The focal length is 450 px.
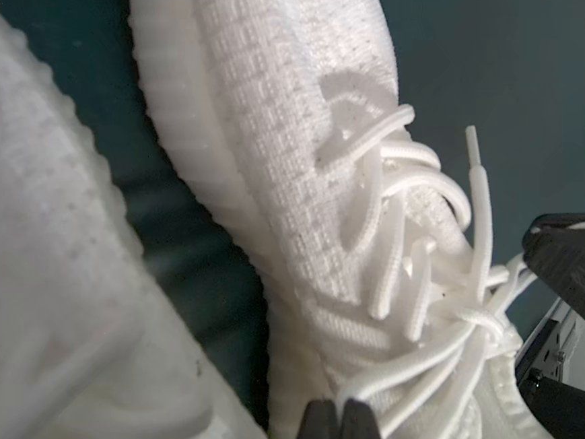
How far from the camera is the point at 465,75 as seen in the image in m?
0.251

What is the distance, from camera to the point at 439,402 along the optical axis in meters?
0.134

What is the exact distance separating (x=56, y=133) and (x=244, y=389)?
0.367 ft

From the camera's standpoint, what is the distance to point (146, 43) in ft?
0.381

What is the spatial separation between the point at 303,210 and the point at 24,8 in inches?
3.06

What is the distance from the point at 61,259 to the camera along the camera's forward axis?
87 mm

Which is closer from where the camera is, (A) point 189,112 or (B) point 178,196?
(A) point 189,112

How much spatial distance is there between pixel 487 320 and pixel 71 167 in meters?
0.120

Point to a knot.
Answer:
(479,318)

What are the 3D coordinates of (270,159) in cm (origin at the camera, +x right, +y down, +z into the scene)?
(-0.5, -1.4, 11.3)

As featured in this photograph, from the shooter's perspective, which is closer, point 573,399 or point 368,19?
point 368,19

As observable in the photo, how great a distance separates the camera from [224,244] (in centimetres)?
15.4

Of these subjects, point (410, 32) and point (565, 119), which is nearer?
point (410, 32)

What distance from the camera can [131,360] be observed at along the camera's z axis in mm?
90

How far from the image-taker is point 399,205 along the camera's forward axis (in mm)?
130

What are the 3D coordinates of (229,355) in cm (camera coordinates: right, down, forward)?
(-2.0, 4.2, 16.2)

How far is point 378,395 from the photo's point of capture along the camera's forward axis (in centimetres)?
12.5

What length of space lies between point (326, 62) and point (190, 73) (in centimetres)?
3.8
